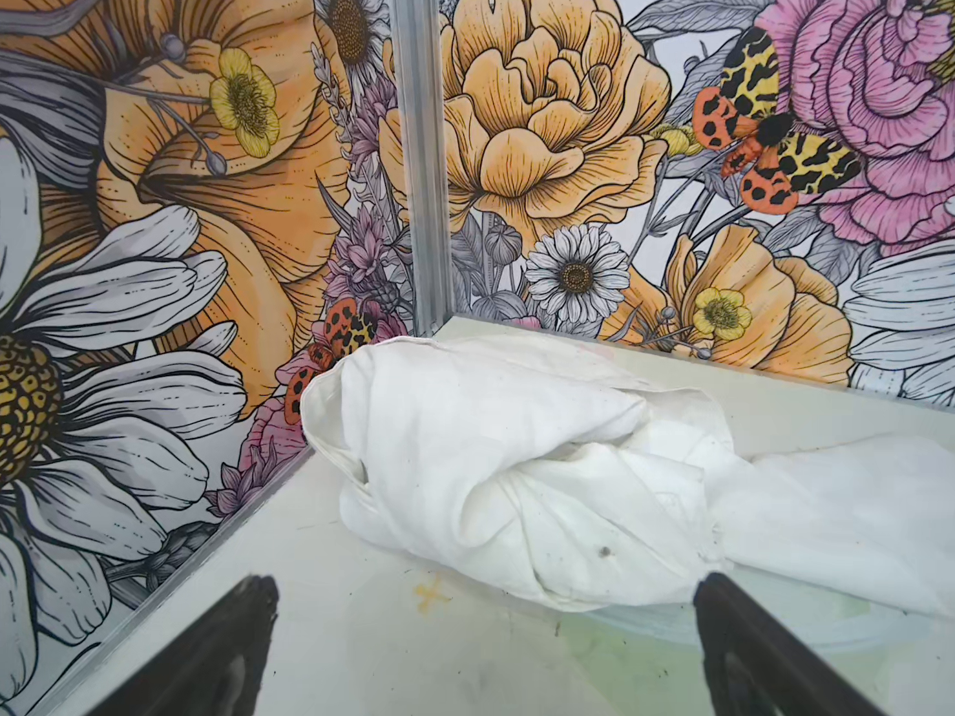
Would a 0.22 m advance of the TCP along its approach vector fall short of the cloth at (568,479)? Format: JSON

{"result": false}

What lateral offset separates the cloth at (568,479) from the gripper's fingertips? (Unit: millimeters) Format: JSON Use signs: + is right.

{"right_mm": 49}

